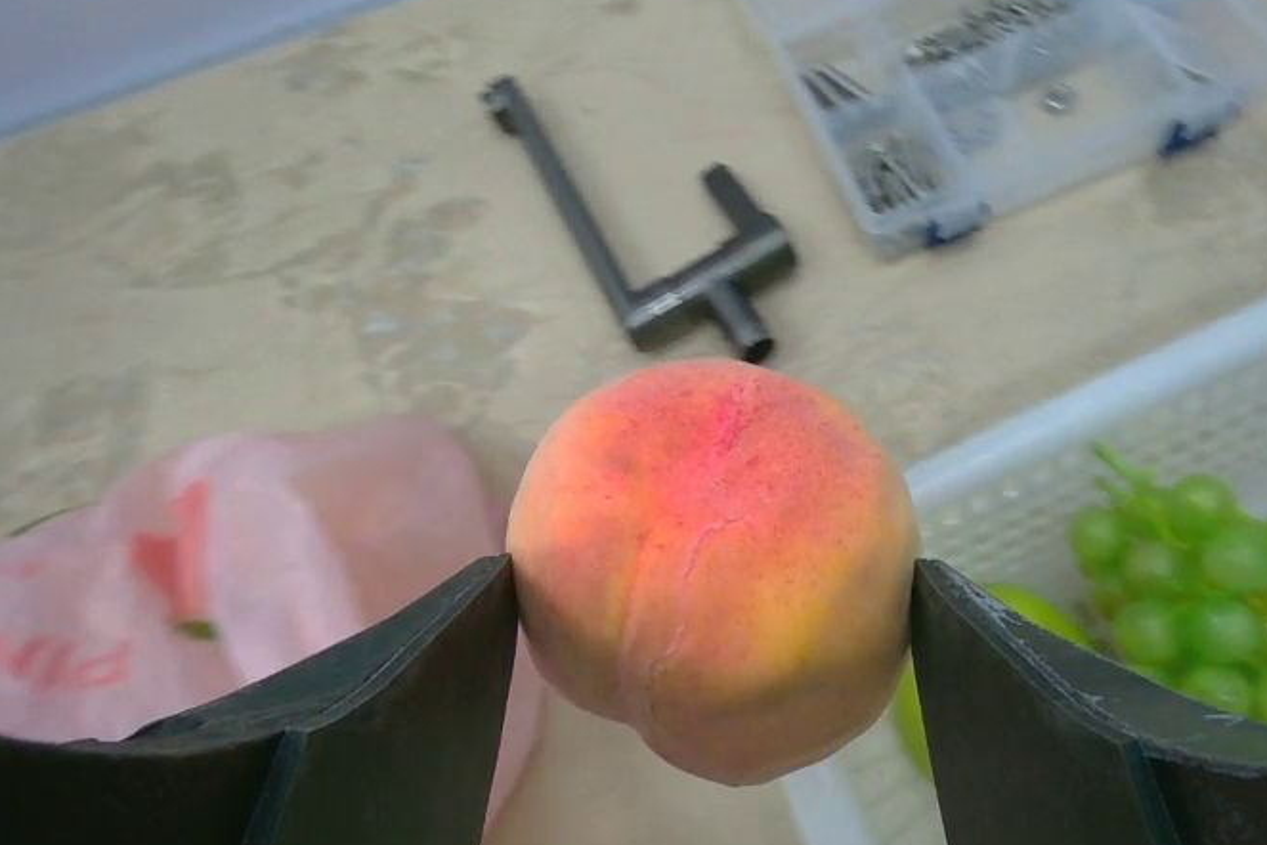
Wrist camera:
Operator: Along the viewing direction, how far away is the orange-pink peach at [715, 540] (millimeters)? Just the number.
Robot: 128
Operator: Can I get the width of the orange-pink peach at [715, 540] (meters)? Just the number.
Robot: 0.071
